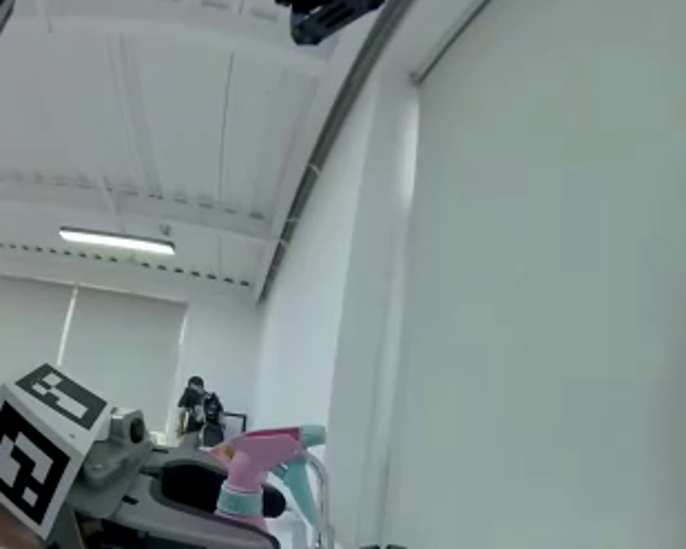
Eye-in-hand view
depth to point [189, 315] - 4.391 metres.
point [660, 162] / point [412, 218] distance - 0.772 metres.
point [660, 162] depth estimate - 0.365 metres.
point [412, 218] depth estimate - 1.110 metres.
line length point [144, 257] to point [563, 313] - 4.686 metres.
